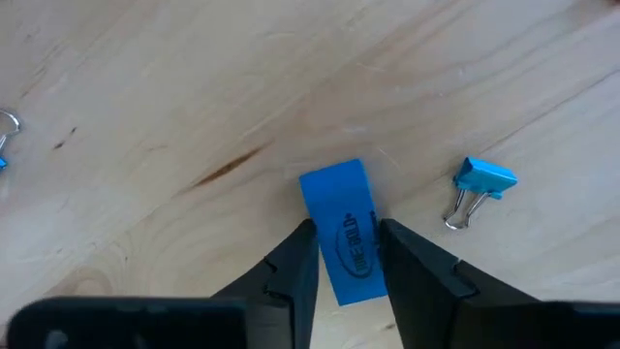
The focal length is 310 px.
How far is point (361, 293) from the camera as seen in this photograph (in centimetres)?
10.1

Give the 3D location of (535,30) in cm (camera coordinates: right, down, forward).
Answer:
(6.2, -4.1, 8.6)

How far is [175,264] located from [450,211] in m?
0.100

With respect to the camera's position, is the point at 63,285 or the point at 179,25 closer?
the point at 179,25

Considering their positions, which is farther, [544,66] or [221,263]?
[221,263]

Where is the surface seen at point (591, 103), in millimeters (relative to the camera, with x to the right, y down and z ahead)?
(83, -22, 92)

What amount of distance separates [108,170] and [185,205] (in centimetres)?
2.7

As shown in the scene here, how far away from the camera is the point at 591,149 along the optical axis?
97 mm

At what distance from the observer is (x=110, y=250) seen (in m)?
0.114

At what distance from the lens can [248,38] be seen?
3.47 inches

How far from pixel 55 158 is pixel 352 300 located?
0.108 metres

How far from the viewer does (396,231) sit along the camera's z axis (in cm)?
9.0

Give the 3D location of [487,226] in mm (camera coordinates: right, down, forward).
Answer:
(60, 17, 107)

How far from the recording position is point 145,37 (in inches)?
3.49

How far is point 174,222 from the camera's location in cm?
10.9

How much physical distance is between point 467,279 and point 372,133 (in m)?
0.050

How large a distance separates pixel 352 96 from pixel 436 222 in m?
0.052

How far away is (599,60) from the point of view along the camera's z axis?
88mm

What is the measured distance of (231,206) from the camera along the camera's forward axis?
10.7cm

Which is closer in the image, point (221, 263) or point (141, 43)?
point (141, 43)
